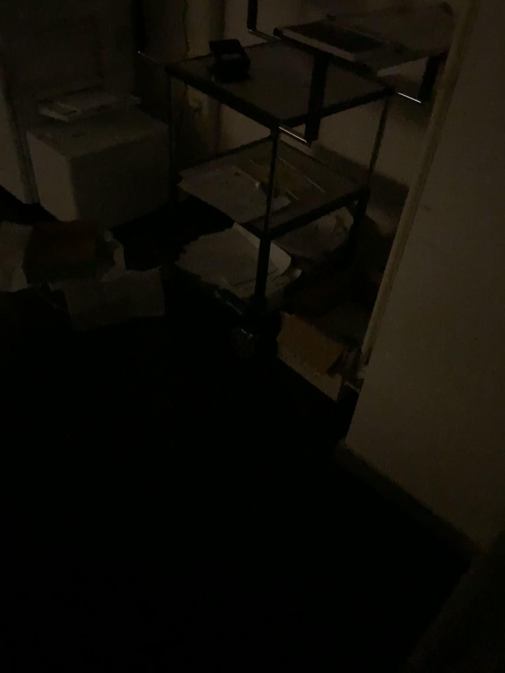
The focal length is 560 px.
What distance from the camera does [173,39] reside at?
2572 mm

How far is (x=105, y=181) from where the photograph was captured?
2.45 meters

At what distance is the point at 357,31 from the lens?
4.53 feet

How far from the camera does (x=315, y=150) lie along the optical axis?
212cm

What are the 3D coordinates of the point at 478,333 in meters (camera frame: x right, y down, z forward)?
(0.49, 0.01, 1.20)

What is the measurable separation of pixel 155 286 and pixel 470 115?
5.12 feet

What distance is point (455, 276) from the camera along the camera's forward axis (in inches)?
46.6

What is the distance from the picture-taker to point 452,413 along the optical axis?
136cm

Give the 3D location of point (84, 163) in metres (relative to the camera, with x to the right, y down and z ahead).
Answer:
(-0.70, -0.70, 2.35)

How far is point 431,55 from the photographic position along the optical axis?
52.5 inches

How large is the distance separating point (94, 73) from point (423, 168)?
1.91 metres

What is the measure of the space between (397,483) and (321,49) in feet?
3.89

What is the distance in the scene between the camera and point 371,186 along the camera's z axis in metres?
2.17

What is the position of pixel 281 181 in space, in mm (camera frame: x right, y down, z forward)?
(103, -507, 1921)

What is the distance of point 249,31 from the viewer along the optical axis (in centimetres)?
230

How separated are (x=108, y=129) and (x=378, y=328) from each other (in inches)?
65.7

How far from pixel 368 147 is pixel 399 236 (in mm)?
954
